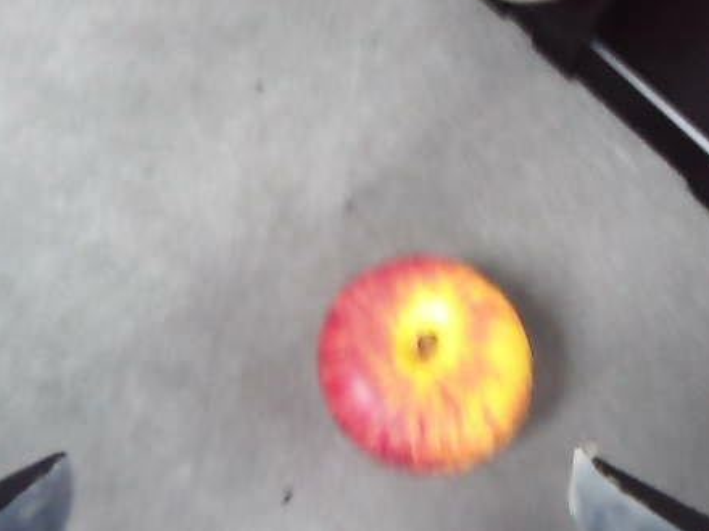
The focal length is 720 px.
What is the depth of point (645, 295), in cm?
28.1
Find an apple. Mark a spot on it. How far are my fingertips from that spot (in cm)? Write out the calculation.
Where the fingertips would meet: pixel (331, 472), depth: about 13.4 cm
Apple: pixel (424, 346), depth: about 22.6 cm
Ahead = object depth - fingertip depth = 22.6 - 13.4 = 9.2 cm
Right of the fingertips: about 2.9 cm
Down from the fingertips: about -2.1 cm
Straight-line distance = sqrt(ahead^2 + right^2 + down^2) = sqrt(9.2^2 + 2.9^2 + (-2.1)^2) = 9.9 cm
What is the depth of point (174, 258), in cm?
32.0
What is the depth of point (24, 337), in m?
0.325
